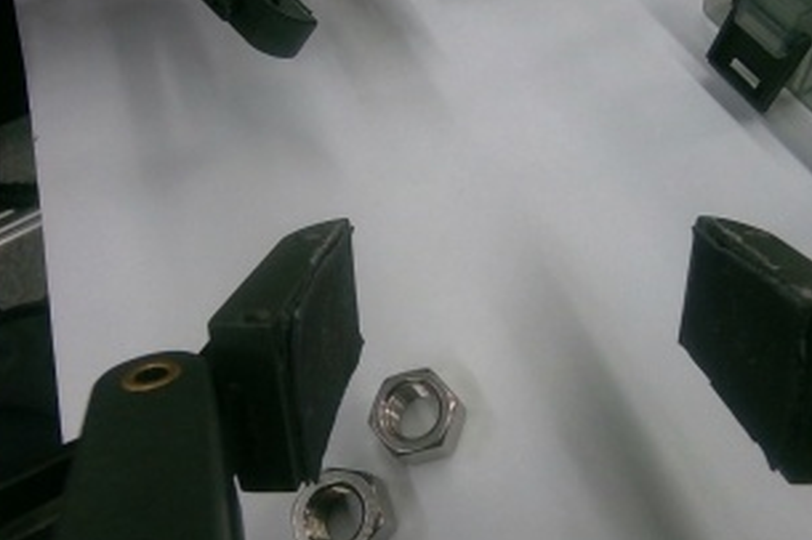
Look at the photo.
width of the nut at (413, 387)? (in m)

0.020 m

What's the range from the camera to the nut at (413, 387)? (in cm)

14.6 cm

